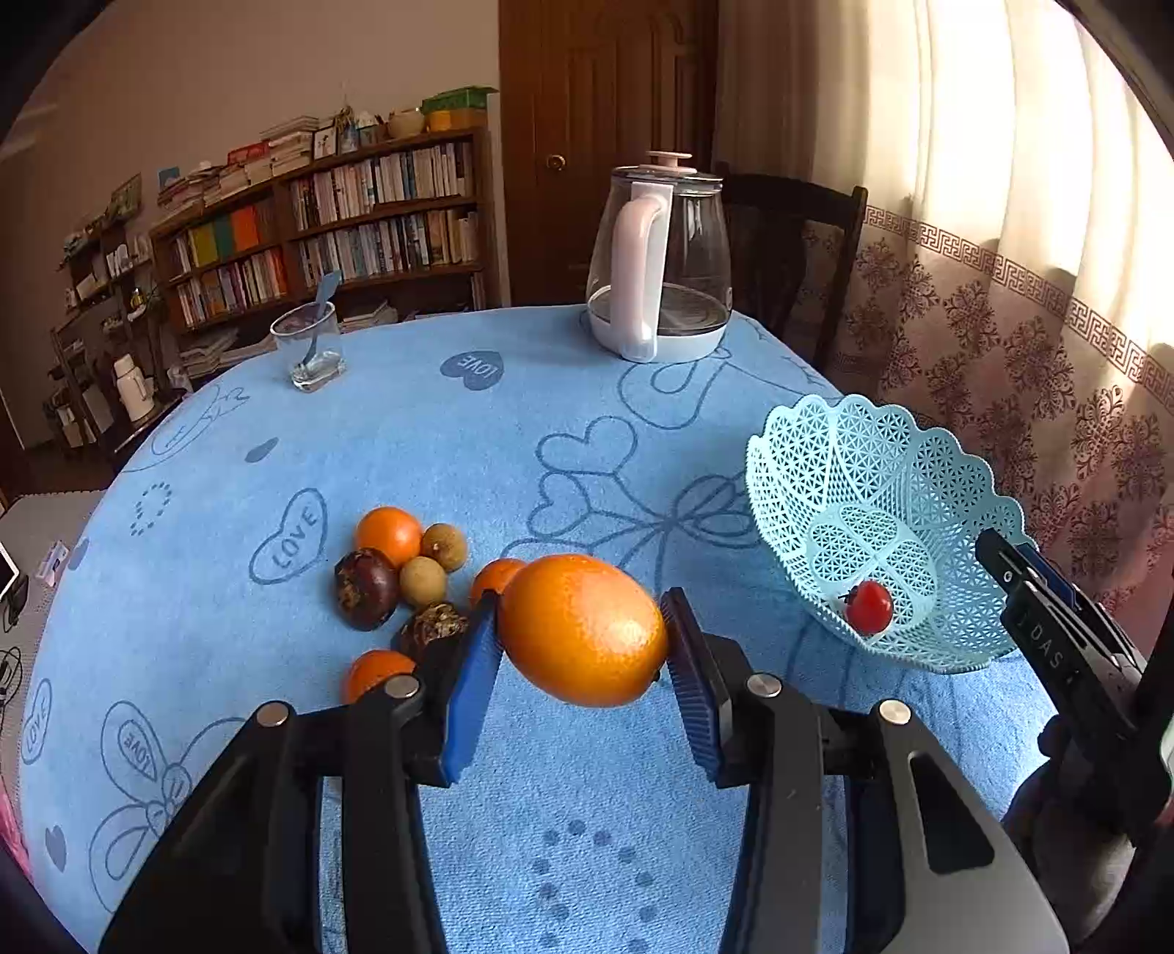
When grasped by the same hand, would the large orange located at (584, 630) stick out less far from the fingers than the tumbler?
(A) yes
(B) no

A

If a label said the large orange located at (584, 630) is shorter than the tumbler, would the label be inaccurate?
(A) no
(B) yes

A

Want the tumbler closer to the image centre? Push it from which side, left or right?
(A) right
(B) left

B

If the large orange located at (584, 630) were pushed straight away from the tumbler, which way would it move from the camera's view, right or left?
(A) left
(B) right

B

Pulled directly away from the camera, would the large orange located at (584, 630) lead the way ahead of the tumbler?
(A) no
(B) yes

A

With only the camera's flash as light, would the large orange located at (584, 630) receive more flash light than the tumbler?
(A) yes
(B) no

A

